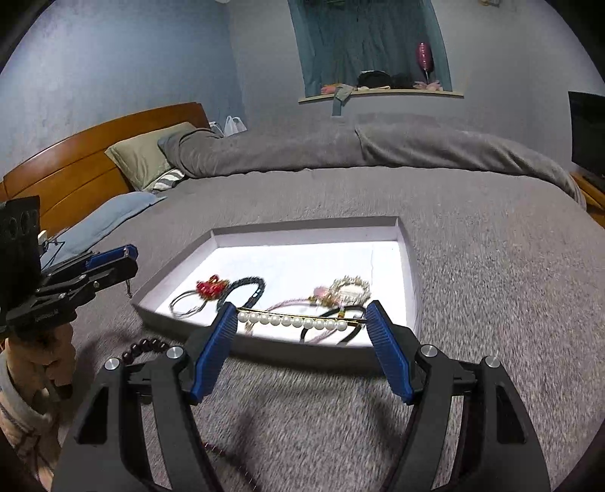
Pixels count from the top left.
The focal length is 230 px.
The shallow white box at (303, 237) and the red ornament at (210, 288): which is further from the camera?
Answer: the shallow white box
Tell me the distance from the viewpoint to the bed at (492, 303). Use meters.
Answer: 0.16 meters
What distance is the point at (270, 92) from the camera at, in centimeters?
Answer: 204 centimeters
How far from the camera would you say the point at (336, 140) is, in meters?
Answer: 0.71 meters
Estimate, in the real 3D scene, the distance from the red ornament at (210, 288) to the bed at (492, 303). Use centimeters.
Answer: 30 centimeters
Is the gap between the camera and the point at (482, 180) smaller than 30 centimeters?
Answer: no
